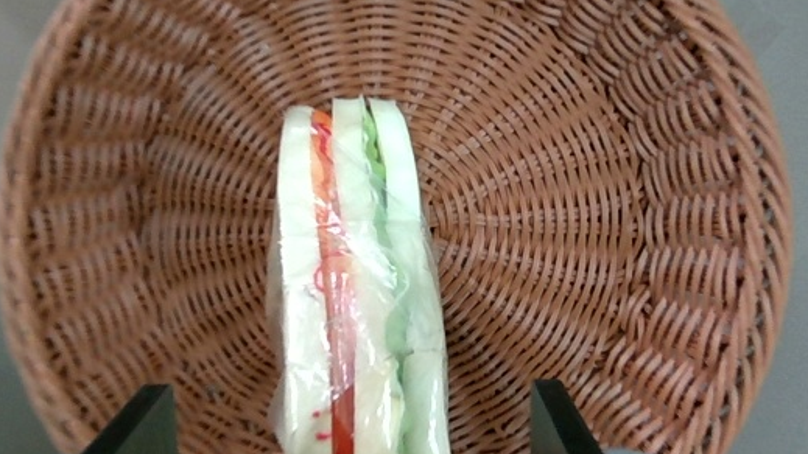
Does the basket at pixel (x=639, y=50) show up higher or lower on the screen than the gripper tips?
The basket at pixel (x=639, y=50) is higher in the image.
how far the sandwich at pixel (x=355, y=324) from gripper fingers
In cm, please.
I estimate 1.7 centimetres.
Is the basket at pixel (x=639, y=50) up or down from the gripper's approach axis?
The gripper should go up.
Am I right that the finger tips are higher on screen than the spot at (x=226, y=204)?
No.
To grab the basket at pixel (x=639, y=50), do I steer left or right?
Right, no doubt.
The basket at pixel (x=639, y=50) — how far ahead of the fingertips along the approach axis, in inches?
It's 3.3 inches.
